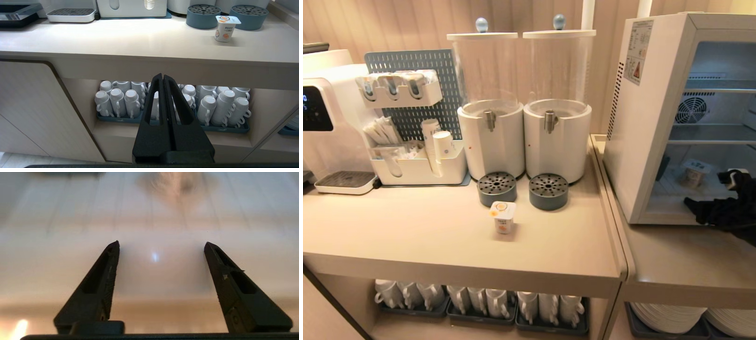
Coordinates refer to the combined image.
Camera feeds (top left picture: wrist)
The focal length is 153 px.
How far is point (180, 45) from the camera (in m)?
0.46
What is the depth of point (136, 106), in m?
0.78
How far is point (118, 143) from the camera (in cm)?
84.1
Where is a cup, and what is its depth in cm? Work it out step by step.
Location: (224, 29)
Edge pixels: (226, 42), (228, 15)
Apparent size = √((228 − 226)² + (42 − 15)²) = 27 px
Actual size ≈ 7.8 cm
Distance = focal length × actual size ÷ apparent size = 153 × 7.8 ÷ 27 = 44.2 cm
